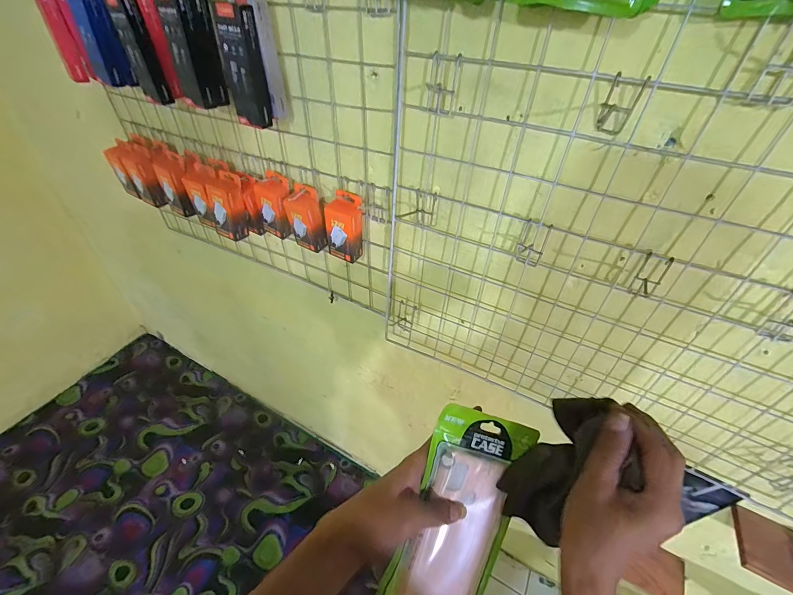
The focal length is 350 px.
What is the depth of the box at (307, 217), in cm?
66.5
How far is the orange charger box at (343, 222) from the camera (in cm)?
63.4
